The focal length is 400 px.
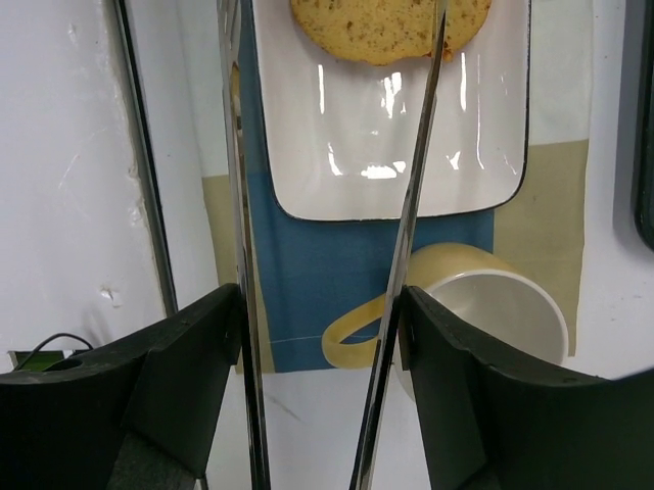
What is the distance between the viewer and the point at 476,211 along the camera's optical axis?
249 millimetres

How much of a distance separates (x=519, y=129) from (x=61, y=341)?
35.4cm

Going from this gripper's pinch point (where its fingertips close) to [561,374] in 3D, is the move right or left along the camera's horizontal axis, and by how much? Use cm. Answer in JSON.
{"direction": "right", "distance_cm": 4.5}

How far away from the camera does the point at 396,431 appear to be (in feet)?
1.031

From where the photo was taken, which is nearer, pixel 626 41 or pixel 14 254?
pixel 626 41

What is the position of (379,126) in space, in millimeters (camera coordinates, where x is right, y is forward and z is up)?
(27, 245, 71)

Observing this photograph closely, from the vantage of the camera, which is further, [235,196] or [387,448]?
[387,448]

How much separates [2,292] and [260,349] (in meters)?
0.198

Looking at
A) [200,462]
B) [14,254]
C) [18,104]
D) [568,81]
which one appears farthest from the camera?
[14,254]

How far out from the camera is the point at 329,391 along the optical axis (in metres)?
0.308

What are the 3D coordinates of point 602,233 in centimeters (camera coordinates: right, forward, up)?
(18.2, 27.2, 0.6)

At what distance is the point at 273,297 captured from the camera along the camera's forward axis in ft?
0.936

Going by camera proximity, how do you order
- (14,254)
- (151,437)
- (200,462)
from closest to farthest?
(151,437)
(200,462)
(14,254)

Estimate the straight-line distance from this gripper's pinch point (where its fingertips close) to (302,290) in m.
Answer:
0.136

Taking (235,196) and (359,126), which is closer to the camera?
(359,126)

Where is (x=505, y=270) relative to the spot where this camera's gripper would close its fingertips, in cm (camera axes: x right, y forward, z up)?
(8.1, 2.9, 0.7)

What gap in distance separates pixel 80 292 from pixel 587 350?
376 mm

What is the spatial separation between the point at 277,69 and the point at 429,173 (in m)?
0.110

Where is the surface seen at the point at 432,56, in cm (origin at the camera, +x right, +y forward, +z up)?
(5.5, 22.5, 10.5)

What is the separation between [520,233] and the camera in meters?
0.265

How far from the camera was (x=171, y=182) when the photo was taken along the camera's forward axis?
0.276 meters

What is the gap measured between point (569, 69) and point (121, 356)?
0.276 meters

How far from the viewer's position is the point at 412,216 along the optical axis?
9.63 inches

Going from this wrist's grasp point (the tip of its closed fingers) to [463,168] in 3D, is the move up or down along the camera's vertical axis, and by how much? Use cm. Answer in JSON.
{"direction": "up", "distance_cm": 6.3}

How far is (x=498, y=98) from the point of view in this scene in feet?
0.764

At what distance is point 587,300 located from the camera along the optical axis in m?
0.283

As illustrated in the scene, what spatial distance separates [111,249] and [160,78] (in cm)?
12.4
